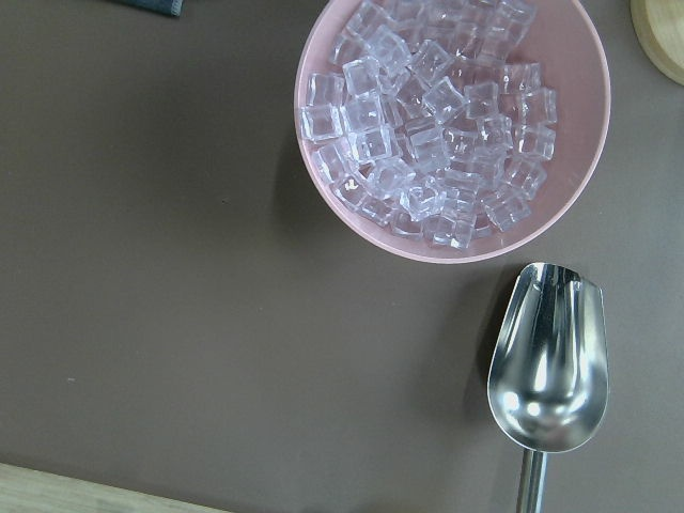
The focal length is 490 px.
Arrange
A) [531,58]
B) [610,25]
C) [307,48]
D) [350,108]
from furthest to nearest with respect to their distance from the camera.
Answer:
1. [610,25]
2. [531,58]
3. [350,108]
4. [307,48]

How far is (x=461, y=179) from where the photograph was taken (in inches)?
13.81

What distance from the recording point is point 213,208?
1.354ft

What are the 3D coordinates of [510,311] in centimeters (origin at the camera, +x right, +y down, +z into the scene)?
(13.5, 4.6, 39.9)

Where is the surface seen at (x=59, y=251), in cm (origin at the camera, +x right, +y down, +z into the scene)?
(-23.9, -0.3, 41.6)

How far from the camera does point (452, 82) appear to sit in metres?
0.368

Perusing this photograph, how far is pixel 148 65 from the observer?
1.312 feet

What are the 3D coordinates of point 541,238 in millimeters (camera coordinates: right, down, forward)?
(167, -14, 417)

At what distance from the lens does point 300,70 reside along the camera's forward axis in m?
0.305

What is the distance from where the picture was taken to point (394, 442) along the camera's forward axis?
436 mm

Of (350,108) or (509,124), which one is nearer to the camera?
(350,108)

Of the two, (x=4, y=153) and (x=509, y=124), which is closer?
(x=509, y=124)

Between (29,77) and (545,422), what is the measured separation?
50.6cm

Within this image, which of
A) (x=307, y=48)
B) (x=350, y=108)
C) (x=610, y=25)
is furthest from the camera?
(x=610, y=25)

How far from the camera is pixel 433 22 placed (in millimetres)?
349

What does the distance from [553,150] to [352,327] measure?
0.211 meters

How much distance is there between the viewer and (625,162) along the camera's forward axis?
1.348ft

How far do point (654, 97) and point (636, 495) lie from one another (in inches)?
13.71

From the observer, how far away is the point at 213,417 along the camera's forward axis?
43.2 cm

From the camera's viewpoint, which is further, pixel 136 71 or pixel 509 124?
pixel 136 71

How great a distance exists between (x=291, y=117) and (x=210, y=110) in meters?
0.066

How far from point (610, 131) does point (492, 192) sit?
14.2 centimetres

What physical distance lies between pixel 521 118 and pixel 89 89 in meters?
0.341
